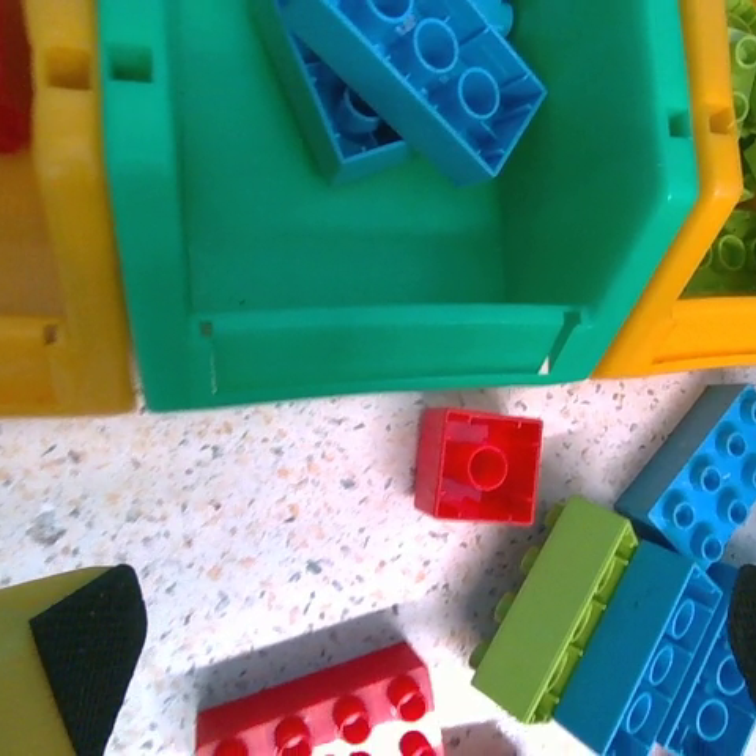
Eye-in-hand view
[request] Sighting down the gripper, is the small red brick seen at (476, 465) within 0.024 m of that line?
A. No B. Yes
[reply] A.
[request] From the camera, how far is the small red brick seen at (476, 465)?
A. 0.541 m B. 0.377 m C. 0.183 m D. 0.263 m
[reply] C.
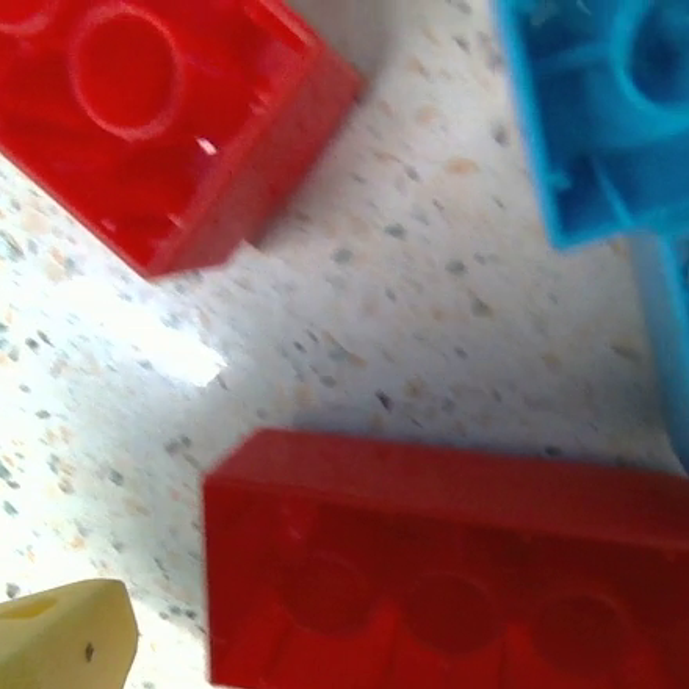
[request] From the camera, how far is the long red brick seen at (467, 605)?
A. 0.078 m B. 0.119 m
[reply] A.
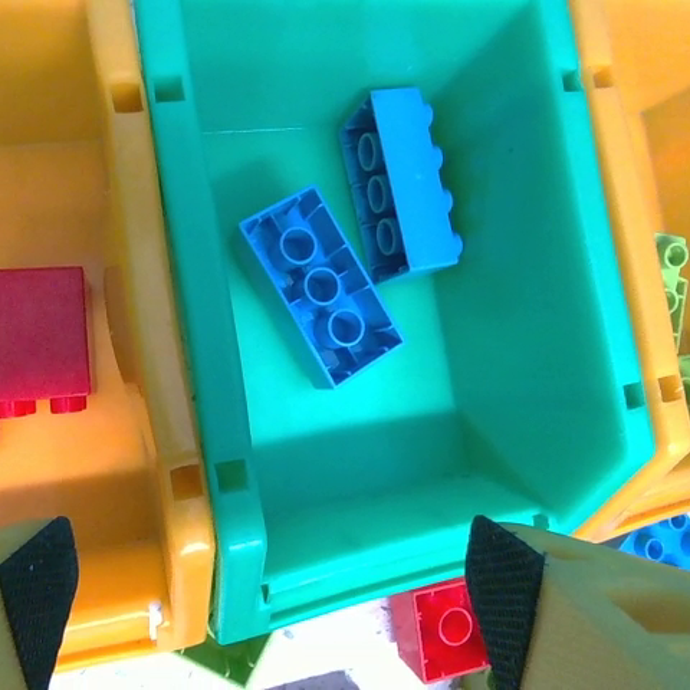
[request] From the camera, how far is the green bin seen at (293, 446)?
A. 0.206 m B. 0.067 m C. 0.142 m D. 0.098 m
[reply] A.
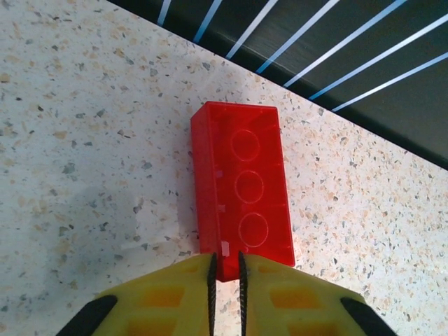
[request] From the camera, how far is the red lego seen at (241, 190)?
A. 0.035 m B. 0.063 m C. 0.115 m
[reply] C.
